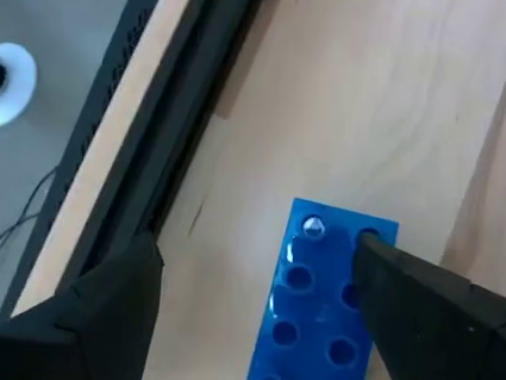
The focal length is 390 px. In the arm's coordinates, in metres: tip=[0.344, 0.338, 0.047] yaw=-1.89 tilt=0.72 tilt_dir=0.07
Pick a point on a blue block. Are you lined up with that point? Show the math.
Blue block: pixel (313, 341)
Where the gripper would land if lowered vertically: (272, 264)
Error right in the picture: about 0.014 m
Error up in the picture: about -0.023 m
Picture right, in the arm's axes = (cos(yaw), sin(yaw)) = (cos(-1.89), sin(-1.89)) = (-0.314, -0.949)
Picture up, in the arm's axes = (-sin(yaw), cos(yaw)) = (0.949, -0.314)
Move = error right * picture right + error up * picture up = 0.014 * (-0.314, -0.949) + (-0.023) * (0.949, -0.314) = (-0.026, -0.006) m
New position = tip + move = (0.344, 0.338) + (-0.026, -0.006) = (0.318, 0.332) m
Length of the move = sqrt((-0.026)^2 + (-0.006)^2) = 0.027 m
Lined up (within 0.02 m)? 0.027 >= 0.02, so no
